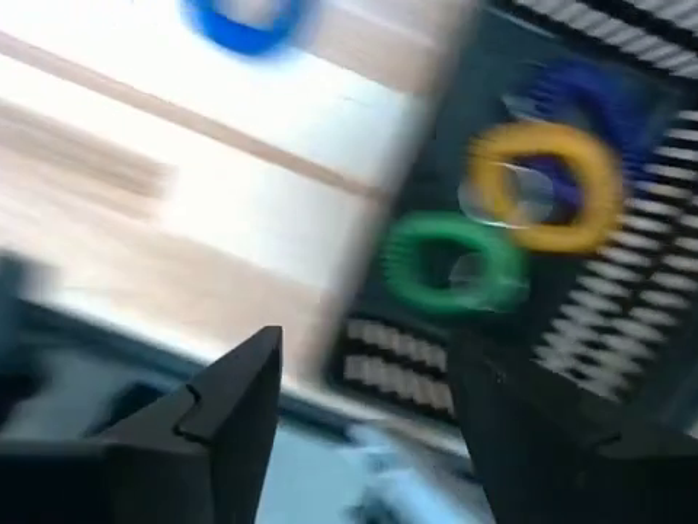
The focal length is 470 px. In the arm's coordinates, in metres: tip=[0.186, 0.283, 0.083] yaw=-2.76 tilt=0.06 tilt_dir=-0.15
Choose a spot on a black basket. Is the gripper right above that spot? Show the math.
Black basket: at (647, 265)
Where the gripper would land: (357, 235)
Error right in the image ≈ 0.105 m
Error up in the image ≈ -0.003 m
Image right, in the arm's axes = (cos(yaw), sin(yaw)) = (cos(-2.76), sin(-2.76)) = (-0.928, -0.372)
Image up, in the arm's axes = (-sin(yaw), cos(yaw)) = (0.372, -0.928)
Move = error right × image right + error up × image up = 0.105 × (-0.928, -0.372) + (-0.003) × (0.372, -0.928) = (-0.099, -0.036) m
Target = tip + move = (0.186, 0.283) + (-0.099, -0.036) = (0.087, 0.247) m
Distance to move = √((-0.099)² + (-0.036)²) = 0.105 m
Lined up (within 0.02 m)? 0.105 ≥ 0.02, so no
